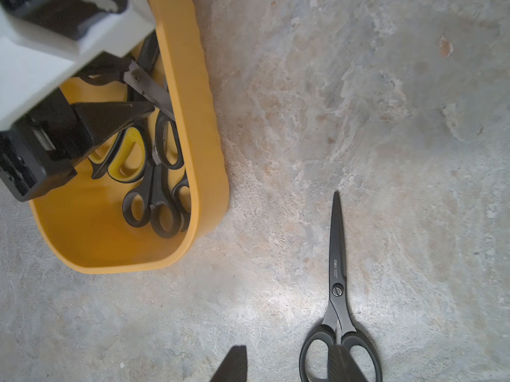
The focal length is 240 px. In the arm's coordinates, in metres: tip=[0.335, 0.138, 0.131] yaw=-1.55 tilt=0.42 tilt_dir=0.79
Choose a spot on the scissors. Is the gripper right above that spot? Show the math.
Scissors: pixel (353, 337)
Going straight down, the gripper lands at: (329, 258)
Error right in the image ≈ 0.023 m
Error up in the image ≈ -0.062 m
Image right, in the arm's axes = (cos(yaw), sin(yaw)) = (cos(-1.55), sin(-1.55)) = (0.021, -1.000)
Image up, in the arm's axes = (-sin(yaw), cos(yaw)) = (1.000, 0.021)
Move = error right * image right + error up * image up = 0.023 * (0.021, -1.000) + (-0.062) * (1.000, 0.021) = (-0.062, -0.024) m
New position = tip + move = (0.335, 0.138) + (-0.062, -0.024) = (0.273, 0.114) m
Distance to move = sqrt((-0.062)^2 + (-0.024)^2) = 0.066 m
Lined up (within 0.02 m)? 0.066 >= 0.02, so no
